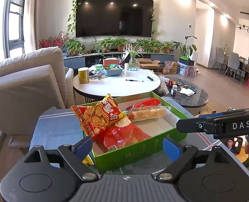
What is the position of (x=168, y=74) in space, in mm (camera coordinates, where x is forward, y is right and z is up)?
(2598, 930, 566)

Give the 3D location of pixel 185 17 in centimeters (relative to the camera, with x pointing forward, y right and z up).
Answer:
(258.7, 156.8, 220.8)

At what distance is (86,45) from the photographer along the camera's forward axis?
229.7cm

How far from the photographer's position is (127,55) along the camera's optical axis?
134.9cm

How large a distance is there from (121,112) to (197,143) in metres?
0.25

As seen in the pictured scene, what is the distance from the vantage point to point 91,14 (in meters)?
1.99

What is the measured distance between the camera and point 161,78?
1.19 meters

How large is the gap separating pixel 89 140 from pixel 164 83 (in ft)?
3.37

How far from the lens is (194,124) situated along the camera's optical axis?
135mm

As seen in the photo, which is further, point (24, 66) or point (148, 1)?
point (148, 1)

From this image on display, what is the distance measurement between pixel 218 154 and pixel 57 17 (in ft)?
8.90

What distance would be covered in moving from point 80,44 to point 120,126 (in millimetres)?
2249

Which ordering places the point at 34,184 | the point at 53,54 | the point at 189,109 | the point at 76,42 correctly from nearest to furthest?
the point at 34,184
the point at 53,54
the point at 189,109
the point at 76,42

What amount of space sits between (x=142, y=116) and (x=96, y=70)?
3.032 ft

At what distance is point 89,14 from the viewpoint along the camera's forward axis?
1988 mm

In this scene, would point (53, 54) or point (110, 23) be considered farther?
point (110, 23)

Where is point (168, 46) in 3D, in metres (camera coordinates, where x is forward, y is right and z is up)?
(2.690, 0.988, 1.262)

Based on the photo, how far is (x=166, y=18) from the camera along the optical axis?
98.26 inches

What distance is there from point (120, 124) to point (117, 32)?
249.7 centimetres

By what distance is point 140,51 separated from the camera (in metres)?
2.55

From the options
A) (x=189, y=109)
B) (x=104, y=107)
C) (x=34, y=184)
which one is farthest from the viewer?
(x=189, y=109)

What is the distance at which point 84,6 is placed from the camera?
1864mm

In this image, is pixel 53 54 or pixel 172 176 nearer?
pixel 172 176
